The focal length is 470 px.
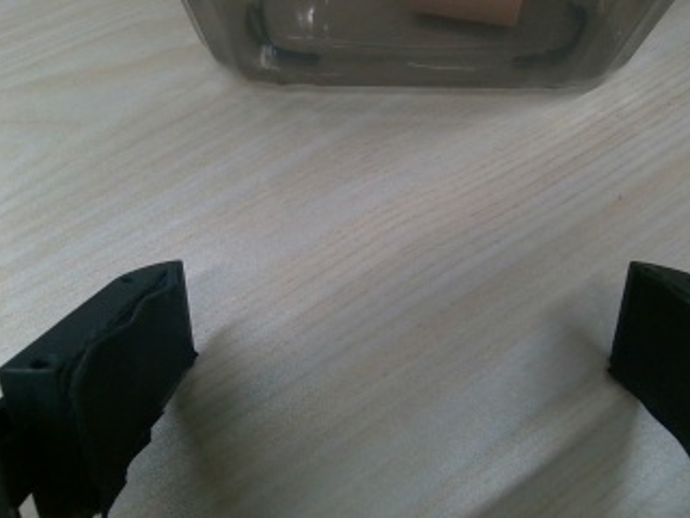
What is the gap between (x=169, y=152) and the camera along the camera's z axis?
0.130 m

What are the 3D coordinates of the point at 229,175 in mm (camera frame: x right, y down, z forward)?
(-31, -22, 126)

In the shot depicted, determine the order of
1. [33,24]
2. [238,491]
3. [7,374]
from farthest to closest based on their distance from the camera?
1. [33,24]
2. [238,491]
3. [7,374]

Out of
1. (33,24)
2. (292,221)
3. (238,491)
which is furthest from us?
(33,24)

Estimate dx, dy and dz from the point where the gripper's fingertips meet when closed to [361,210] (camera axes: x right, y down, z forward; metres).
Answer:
(-0.009, -0.020, 0.006)

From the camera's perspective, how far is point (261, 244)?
11.6 cm

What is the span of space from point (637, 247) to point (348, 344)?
74 mm

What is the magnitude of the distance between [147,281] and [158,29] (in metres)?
0.111

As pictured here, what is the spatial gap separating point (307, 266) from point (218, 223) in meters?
0.026

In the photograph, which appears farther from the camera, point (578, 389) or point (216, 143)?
point (216, 143)

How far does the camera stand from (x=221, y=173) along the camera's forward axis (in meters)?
0.126

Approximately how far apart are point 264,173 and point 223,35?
0.177ft

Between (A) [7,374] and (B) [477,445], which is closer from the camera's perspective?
(A) [7,374]

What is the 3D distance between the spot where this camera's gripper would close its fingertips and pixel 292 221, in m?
0.032

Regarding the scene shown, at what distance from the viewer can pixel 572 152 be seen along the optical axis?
124 mm

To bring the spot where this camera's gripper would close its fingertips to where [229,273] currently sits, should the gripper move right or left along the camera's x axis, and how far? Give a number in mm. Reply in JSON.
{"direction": "left", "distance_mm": 41}

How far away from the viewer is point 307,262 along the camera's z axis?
11.4 cm

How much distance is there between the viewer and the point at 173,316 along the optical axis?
8.3cm

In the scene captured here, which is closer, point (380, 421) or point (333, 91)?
point (380, 421)

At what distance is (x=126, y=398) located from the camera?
0.070m

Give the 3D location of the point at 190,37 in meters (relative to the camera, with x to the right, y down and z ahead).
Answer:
(-0.049, -0.070, 0.150)

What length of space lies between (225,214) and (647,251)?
0.105 meters

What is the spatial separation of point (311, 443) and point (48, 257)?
0.261ft

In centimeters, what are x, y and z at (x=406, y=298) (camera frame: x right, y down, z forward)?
(1.4, 0.9, 10.8)

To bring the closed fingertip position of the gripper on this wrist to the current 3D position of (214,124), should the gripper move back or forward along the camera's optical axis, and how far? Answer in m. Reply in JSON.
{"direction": "forward", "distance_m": 0.021}

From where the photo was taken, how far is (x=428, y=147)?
127 mm

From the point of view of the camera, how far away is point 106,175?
12.8cm
